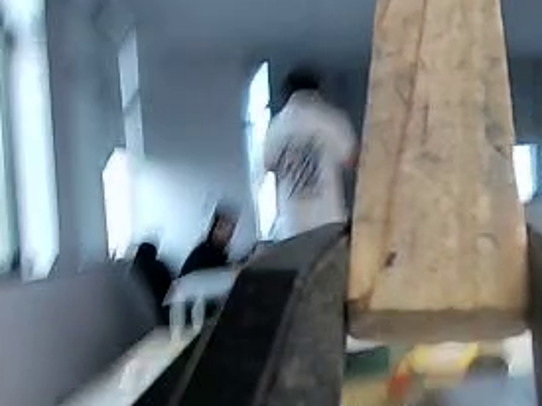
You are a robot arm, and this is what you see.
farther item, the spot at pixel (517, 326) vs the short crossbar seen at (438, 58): the short crossbar seen at (438, 58)
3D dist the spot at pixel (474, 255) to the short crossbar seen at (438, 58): 4.4 cm
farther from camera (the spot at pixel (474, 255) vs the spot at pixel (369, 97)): the spot at pixel (369, 97)
